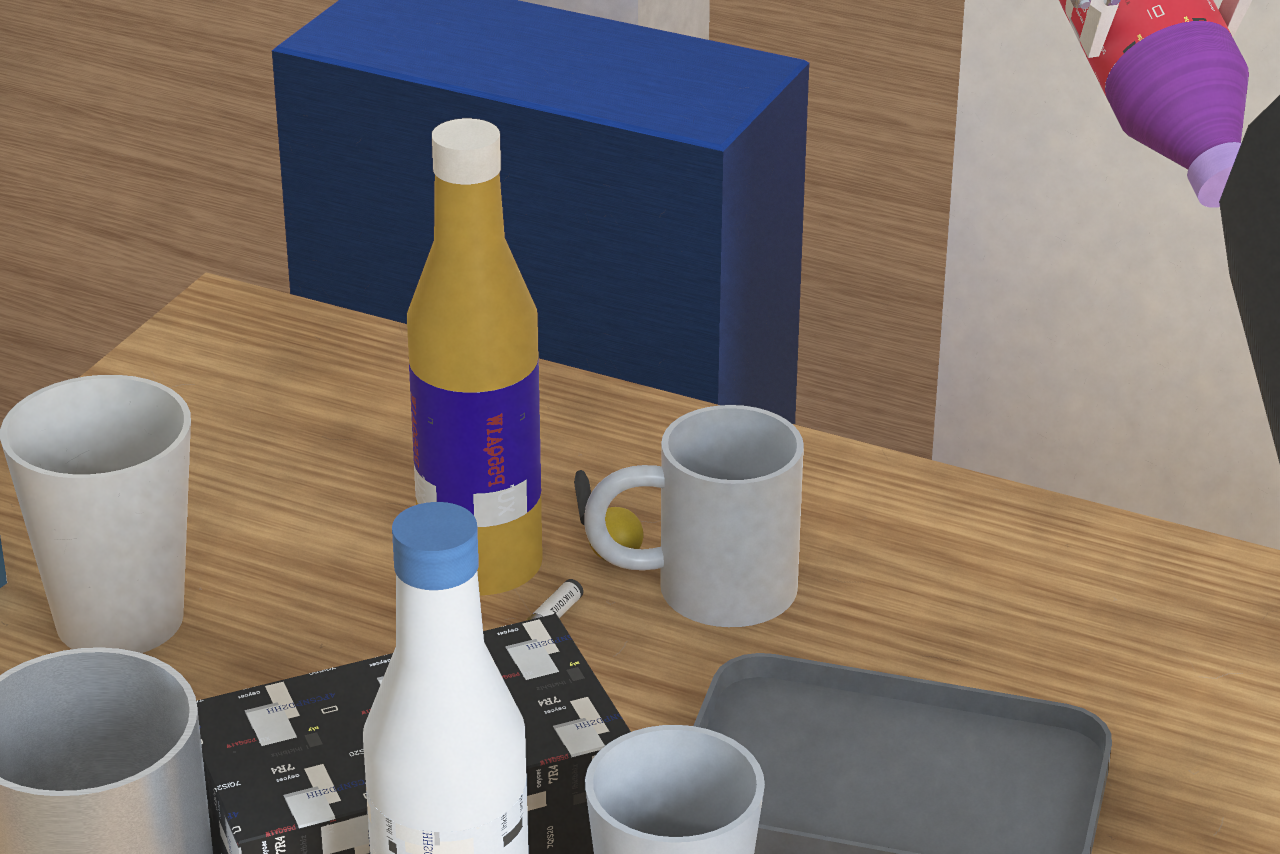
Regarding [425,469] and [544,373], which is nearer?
[425,469]

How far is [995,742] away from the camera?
49.21 inches

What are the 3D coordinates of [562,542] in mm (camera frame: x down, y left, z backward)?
(57, 38, -1381)

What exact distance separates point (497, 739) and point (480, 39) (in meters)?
1.710

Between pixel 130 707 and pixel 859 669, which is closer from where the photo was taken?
pixel 130 707

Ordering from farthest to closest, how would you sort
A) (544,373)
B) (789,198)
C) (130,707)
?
1. (789,198)
2. (544,373)
3. (130,707)

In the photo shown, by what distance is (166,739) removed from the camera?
1140 mm

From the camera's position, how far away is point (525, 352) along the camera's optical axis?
128.5 centimetres

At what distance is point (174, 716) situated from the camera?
44.39 inches

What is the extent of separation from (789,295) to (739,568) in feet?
4.765

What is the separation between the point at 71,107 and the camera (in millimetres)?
3850

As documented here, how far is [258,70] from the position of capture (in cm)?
394.6

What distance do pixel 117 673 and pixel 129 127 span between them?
9.048 ft

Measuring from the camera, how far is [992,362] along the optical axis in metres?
2.751

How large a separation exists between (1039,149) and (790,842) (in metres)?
1.521

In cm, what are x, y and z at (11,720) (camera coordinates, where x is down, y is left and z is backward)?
(11.7, 25.1, -112.4)

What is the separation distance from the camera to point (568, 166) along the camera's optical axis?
101.08 inches
